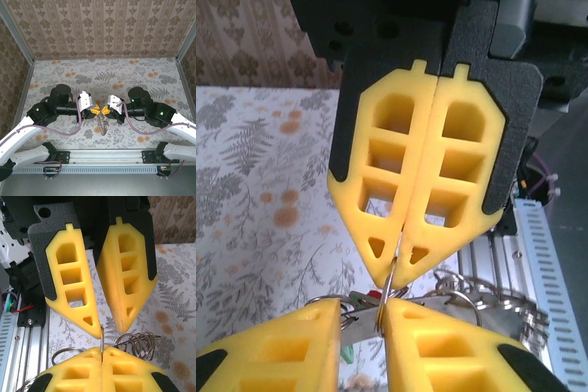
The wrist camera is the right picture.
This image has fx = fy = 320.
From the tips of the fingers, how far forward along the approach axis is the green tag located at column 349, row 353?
17.7 centimeters.

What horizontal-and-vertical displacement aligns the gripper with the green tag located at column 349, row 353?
Left 1.0 centimeters / down 24.6 centimeters.

